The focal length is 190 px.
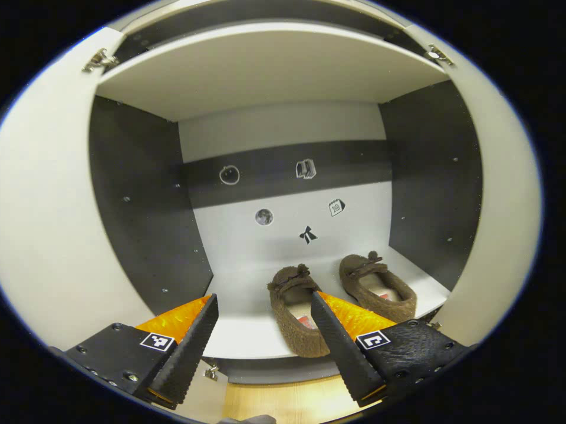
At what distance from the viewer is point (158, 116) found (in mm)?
239

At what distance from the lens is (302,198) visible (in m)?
0.376

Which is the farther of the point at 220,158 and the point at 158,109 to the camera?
the point at 220,158

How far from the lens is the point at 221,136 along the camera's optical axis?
319 millimetres

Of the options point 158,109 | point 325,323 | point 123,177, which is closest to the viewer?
point 325,323

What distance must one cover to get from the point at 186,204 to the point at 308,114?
0.316 metres

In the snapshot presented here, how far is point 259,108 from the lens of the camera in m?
0.316

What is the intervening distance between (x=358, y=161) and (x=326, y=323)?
361 millimetres

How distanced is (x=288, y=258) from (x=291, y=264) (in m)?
0.018

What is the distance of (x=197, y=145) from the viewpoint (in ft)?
1.034

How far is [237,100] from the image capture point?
0.280 m

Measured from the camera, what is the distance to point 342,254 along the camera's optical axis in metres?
0.432

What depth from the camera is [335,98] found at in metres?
0.320

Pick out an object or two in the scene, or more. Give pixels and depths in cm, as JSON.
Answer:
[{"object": "pale shelf", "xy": [241, 329], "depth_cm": 25.0}]

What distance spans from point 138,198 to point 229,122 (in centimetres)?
23.2

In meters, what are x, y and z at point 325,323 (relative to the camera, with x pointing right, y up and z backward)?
(0.033, -0.090, -0.112)

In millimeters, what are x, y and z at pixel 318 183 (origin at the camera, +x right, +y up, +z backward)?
(73, 65, -372)

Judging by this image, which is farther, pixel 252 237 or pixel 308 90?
pixel 252 237
